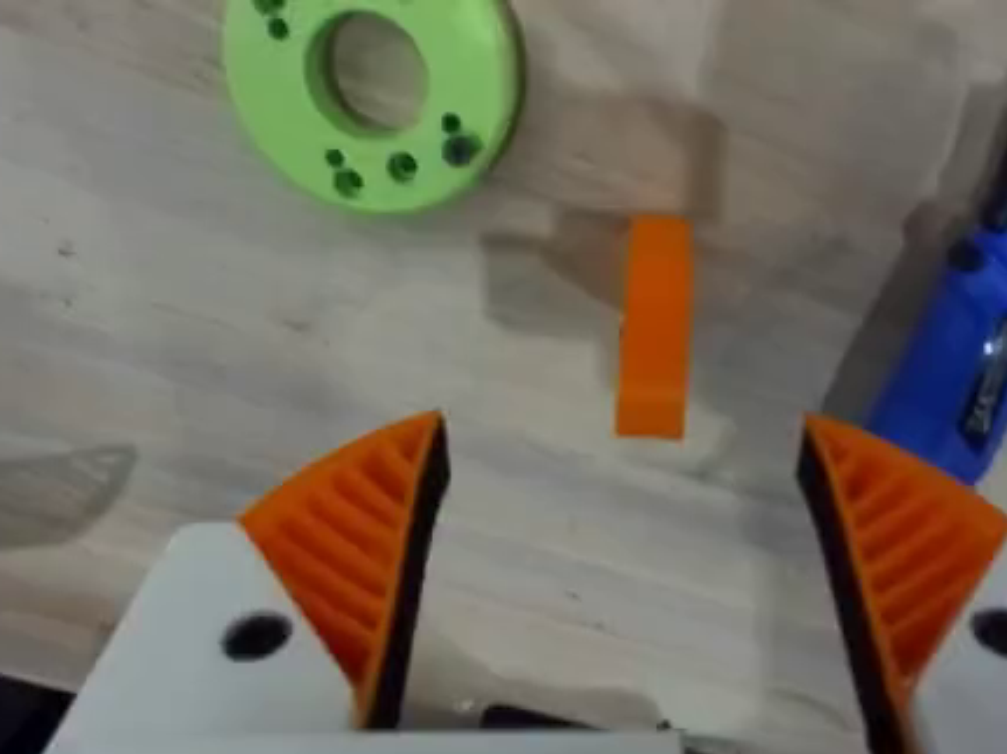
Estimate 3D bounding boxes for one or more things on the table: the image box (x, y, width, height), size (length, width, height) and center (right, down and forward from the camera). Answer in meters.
orange plastic block: [614, 217, 80, 222], [0.041, 0.020, 0.089], [0.048, -0.022, 0.270] m

